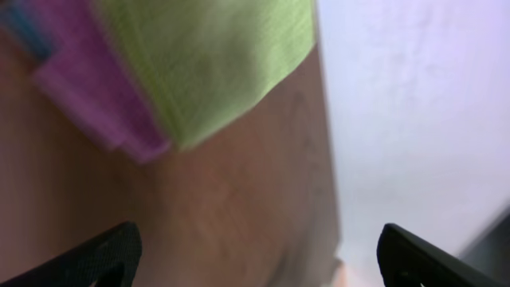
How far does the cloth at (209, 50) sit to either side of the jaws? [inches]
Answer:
left 1.1
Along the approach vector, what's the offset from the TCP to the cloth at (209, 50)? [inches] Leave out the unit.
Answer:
3.8
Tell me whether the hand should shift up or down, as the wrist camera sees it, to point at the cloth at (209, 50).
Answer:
up
